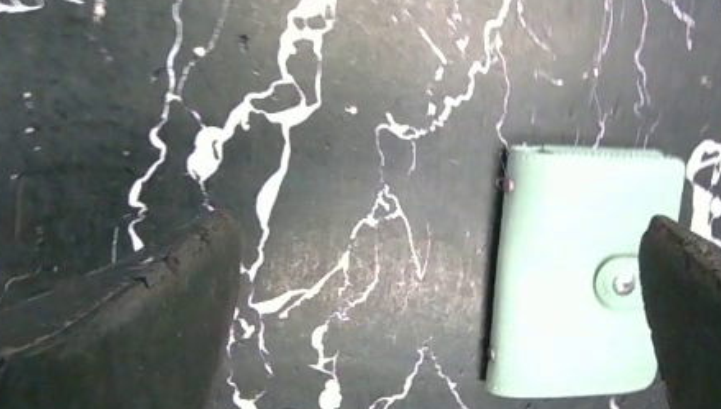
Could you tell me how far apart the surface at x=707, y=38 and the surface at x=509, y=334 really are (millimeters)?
158 millimeters
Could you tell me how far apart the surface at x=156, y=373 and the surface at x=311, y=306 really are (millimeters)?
180 millimeters
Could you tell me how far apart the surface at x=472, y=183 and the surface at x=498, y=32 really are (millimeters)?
64 millimeters
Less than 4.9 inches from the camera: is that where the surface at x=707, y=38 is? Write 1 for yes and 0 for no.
0
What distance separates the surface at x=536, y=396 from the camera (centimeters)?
30.0 centimeters
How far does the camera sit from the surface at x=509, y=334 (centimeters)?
29.3 centimeters
